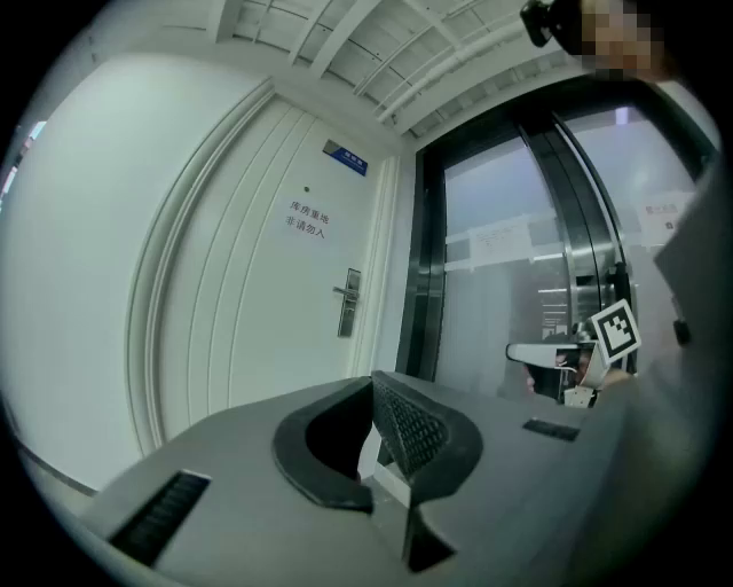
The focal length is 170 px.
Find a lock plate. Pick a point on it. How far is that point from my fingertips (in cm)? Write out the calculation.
Where the fingertips would meet: pixel (382, 371), depth: about 11.0 cm
Lock plate: pixel (346, 300), depth: about 84.3 cm
Ahead = object depth - fingertip depth = 84.3 - 11.0 = 73.3 cm
Right of the fingertips: about -12.6 cm
Down from the fingertips: about -0.8 cm
Straight-line distance = sqrt(ahead^2 + right^2 + down^2) = sqrt(73.3^2 + (-12.6)^2 + (-0.8)^2) = 74.4 cm
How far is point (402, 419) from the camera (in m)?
0.075
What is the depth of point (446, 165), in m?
1.206
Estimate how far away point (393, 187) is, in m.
1.060
